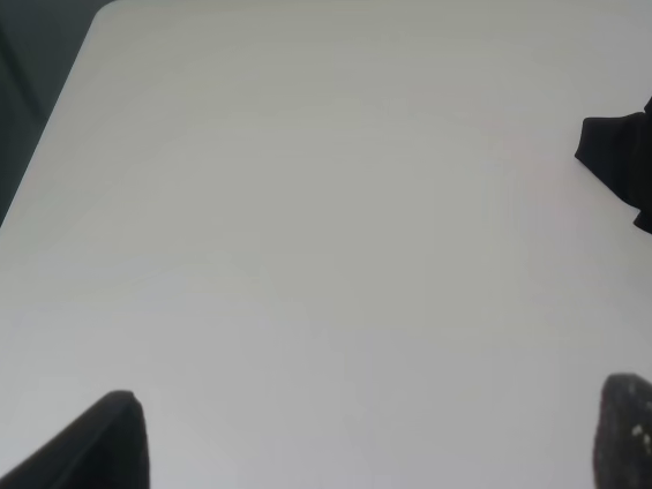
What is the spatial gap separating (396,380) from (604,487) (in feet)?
0.91

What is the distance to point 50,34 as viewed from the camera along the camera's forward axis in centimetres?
72.8

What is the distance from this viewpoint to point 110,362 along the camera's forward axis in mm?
393

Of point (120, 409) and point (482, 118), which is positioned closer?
point (120, 409)

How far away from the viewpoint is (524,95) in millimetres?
525

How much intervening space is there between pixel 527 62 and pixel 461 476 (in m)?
0.34

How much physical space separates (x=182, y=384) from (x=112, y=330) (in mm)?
57

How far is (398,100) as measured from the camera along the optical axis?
0.52 metres

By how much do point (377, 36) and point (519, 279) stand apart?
0.26m

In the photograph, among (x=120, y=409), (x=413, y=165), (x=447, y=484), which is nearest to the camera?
(x=120, y=409)

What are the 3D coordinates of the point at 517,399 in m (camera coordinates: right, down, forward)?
(0.101, 0.082, 0.369)

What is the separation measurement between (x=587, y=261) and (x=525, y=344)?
0.07 m

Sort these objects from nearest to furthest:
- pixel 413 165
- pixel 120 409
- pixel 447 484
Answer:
pixel 120 409
pixel 447 484
pixel 413 165

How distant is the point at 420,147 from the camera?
0.49 metres

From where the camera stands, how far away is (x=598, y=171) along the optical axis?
460 mm

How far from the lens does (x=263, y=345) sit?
39.6 centimetres

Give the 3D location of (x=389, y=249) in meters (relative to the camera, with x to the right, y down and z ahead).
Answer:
(0.040, 0.003, 0.436)

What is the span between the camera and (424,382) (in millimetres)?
378

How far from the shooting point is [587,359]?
38.4 centimetres

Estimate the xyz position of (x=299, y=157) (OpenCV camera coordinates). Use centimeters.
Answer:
(-1.9, -6.1, 49.0)

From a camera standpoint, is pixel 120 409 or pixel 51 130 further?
pixel 51 130

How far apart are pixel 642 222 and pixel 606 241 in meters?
0.03
